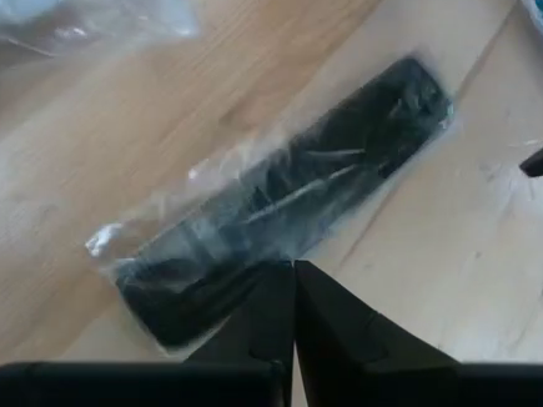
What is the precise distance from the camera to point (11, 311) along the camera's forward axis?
3.46 inches

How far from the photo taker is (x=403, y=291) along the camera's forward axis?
0.130 m

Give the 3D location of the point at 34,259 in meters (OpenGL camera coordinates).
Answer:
(-0.055, -0.013, -0.091)

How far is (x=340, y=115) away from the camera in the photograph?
5.17 inches

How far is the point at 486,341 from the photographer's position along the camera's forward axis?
140 millimetres

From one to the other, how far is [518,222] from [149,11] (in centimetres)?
14.9

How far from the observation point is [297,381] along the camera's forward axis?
111mm

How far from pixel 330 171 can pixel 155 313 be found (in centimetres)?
6.6

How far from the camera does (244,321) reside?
6.9 cm

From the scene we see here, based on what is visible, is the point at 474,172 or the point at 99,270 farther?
the point at 474,172

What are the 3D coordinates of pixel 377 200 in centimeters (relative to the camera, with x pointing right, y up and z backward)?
(3.4, 0.1, -13.2)

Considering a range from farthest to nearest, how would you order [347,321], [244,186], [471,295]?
[471,295], [244,186], [347,321]

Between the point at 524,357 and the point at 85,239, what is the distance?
153 mm

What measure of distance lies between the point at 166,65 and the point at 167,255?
5.2 centimetres

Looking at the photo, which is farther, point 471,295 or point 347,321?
point 471,295

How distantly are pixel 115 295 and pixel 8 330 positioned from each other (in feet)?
0.077

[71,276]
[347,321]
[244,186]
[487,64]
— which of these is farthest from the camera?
[487,64]

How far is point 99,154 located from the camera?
101 millimetres

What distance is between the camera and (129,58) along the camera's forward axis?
0.108 m

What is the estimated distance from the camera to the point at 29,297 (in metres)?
0.090

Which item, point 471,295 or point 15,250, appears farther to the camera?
point 471,295

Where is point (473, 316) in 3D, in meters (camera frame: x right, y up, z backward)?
(0.070, -0.039, -0.140)
